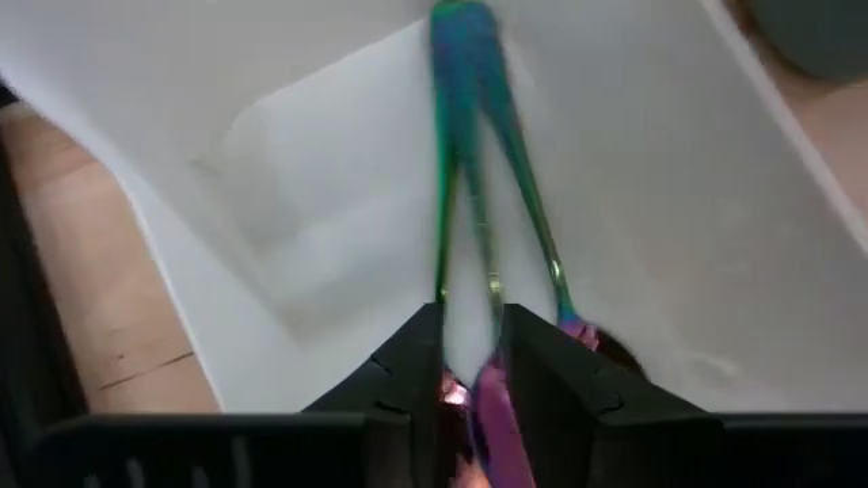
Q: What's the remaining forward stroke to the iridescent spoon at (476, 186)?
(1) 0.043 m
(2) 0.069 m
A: (2)
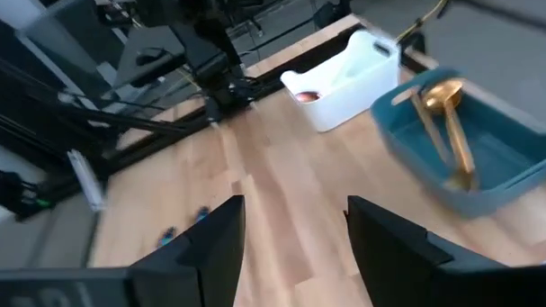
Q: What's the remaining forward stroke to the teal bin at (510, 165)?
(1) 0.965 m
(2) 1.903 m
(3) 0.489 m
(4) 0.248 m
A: (4)
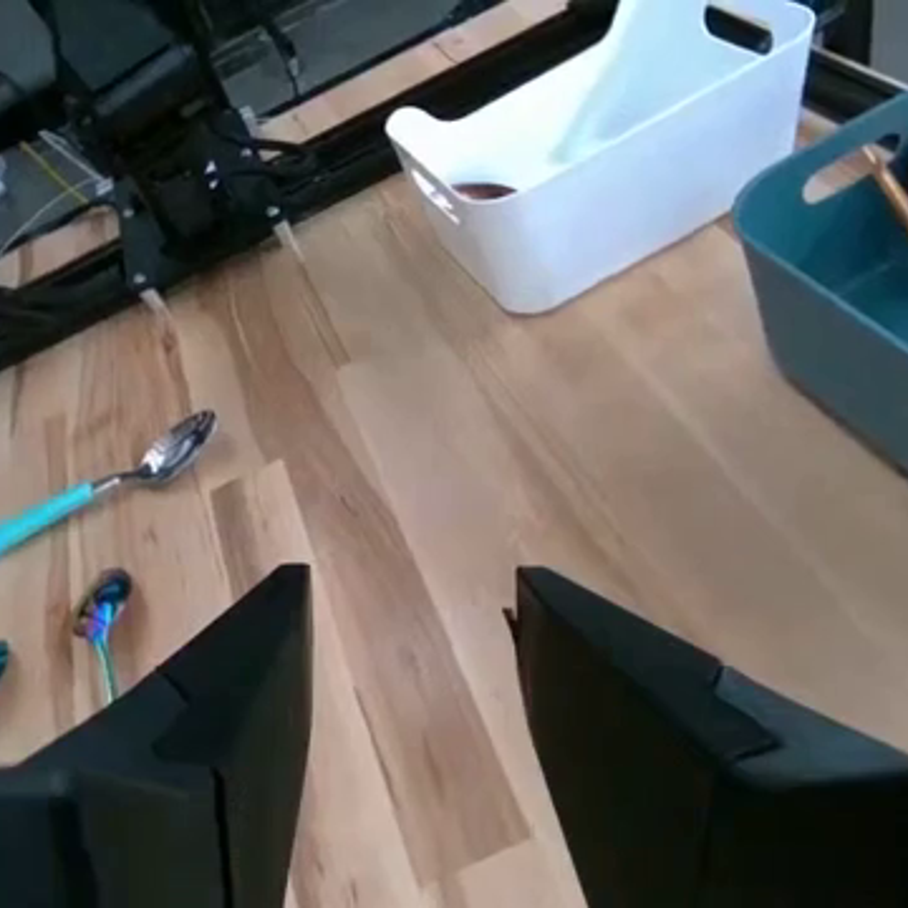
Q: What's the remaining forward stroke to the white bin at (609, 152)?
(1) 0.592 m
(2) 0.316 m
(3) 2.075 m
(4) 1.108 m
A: (2)
